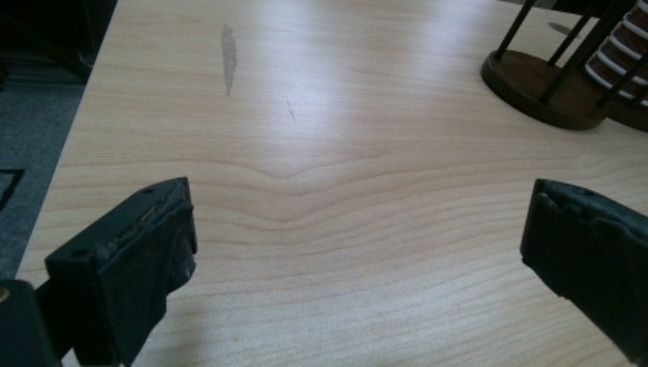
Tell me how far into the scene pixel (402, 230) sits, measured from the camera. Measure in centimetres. 15.4 cm
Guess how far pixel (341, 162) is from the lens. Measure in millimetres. 175 mm
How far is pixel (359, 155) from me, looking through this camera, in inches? 7.2 in
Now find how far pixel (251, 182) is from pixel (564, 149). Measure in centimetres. 22.7 cm
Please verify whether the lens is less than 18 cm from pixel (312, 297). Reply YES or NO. YES
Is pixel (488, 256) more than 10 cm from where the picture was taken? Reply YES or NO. YES
